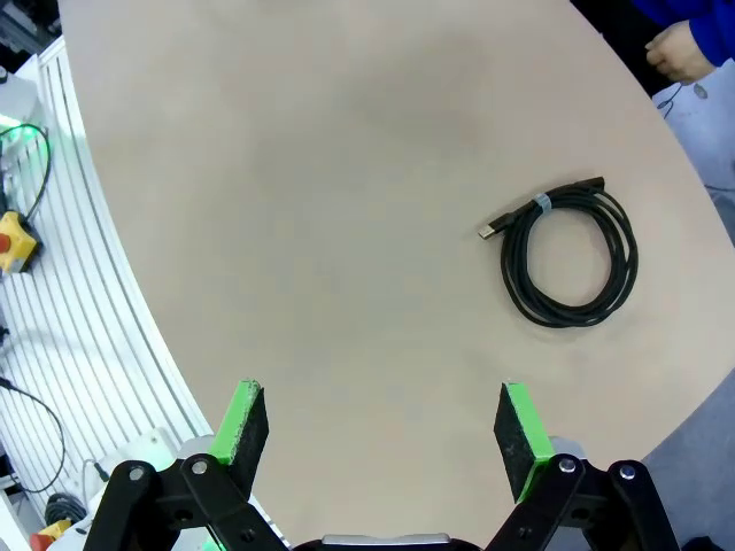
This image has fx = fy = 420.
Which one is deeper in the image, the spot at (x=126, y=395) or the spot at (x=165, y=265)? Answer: the spot at (x=126, y=395)
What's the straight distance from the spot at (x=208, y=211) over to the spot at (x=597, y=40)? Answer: 0.483 metres
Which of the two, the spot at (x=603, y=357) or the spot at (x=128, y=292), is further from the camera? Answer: the spot at (x=128, y=292)
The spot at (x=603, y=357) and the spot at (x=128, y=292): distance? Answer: 0.613 metres
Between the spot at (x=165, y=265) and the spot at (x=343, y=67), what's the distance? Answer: 0.274 metres
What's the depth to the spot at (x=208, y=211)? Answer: 0.388 metres
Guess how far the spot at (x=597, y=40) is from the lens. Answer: 0.381 metres
